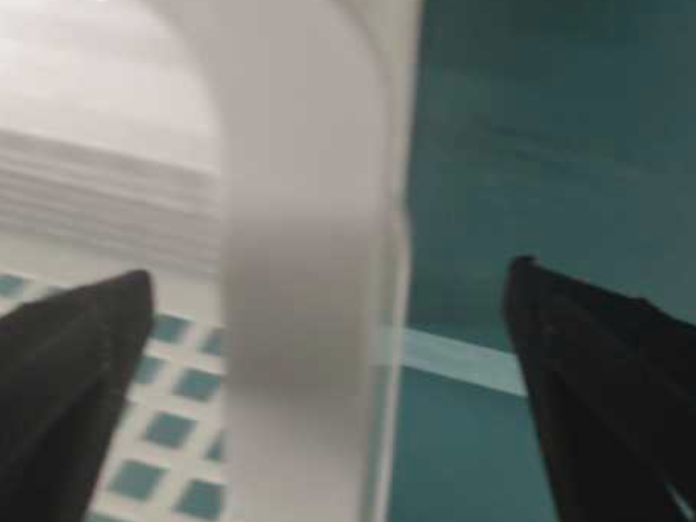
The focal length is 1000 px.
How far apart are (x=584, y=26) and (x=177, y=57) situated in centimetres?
8.1

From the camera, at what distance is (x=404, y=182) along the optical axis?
0.717 ft

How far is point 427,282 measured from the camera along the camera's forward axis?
23.1 cm

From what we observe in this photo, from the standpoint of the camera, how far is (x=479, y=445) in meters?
0.254

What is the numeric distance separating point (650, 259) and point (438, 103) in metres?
0.055

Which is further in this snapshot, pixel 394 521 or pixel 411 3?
pixel 394 521

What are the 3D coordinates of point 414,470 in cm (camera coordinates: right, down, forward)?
(1.8, 5.5, 26.3)

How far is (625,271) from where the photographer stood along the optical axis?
0.711ft

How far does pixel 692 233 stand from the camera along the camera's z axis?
20.8cm

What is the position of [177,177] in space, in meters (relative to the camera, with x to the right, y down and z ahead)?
(-0.039, -0.019, 0.227)

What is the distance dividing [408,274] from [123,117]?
73mm

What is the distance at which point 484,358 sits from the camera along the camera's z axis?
23.8 cm

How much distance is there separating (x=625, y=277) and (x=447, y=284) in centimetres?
3.9

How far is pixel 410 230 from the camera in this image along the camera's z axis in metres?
0.224

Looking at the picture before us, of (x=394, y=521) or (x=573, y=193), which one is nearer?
(x=573, y=193)

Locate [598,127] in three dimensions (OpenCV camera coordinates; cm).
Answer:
(4.9, -2.6, 20.1)

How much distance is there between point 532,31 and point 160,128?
0.082 meters

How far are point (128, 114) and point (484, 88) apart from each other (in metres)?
0.078

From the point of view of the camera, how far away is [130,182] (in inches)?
9.08

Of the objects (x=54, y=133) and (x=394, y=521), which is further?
(x=394, y=521)

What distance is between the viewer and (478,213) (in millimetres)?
218
